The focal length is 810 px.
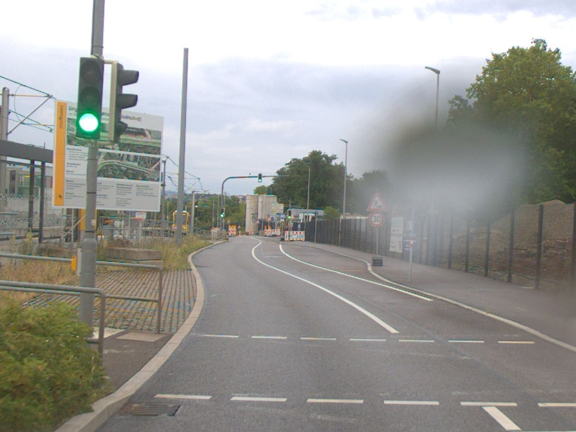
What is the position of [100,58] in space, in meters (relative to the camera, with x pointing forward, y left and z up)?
(9.32, 2.08, 1.68)

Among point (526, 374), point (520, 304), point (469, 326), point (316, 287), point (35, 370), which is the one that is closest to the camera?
point (35, 370)

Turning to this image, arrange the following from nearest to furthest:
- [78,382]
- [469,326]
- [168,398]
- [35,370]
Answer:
1. [35,370]
2. [78,382]
3. [168,398]
4. [469,326]

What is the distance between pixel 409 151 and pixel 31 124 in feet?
72.7

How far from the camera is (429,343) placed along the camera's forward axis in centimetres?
1094

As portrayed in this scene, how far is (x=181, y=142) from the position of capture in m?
42.5

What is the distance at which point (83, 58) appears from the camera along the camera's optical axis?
360 inches

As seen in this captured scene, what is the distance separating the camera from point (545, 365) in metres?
9.03

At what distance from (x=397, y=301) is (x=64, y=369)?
448 inches

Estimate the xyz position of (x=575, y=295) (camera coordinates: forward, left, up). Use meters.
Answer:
(17.86, -6.52, -1.72)

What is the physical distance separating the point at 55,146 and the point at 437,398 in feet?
62.8

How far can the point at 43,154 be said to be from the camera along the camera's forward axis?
1047 inches

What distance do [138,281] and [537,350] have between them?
41.8 ft

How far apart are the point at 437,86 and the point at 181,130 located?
1439 centimetres

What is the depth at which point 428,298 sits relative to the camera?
1734cm

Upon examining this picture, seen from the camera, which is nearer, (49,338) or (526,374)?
(49,338)

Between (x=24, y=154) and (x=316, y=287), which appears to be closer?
(x=316, y=287)

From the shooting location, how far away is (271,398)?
7.26 m

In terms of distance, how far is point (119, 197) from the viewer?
26.0 metres

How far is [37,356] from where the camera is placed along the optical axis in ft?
18.8

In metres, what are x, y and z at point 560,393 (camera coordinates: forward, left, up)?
(7.38, -2.56, -1.59)

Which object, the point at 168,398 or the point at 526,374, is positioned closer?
the point at 168,398

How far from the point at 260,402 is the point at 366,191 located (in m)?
26.2
